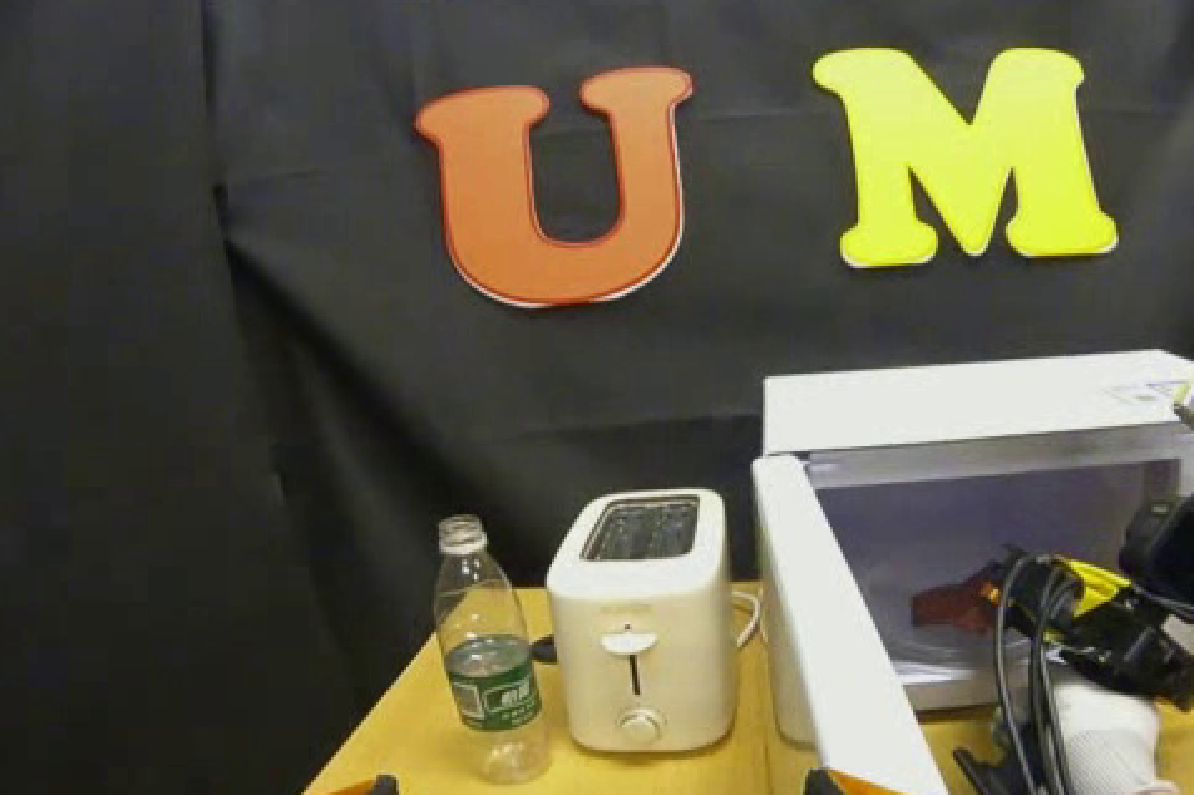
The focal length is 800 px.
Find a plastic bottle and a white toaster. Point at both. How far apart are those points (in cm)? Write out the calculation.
Plastic bottle: at (480, 610), depth ≈ 48.8 cm
White toaster: at (645, 673), depth ≈ 50.7 cm
Offset across the image ≈ 11.7 cm
Depth offset = 50.7 − 48.8 = 1.9 cm
Distance = √(offset across the image² + depth offset²) = √(11.7² + 1.9²) = 11.9 cm
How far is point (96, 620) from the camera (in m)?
0.661
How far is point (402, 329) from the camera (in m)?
0.846
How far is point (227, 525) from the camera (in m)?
0.795
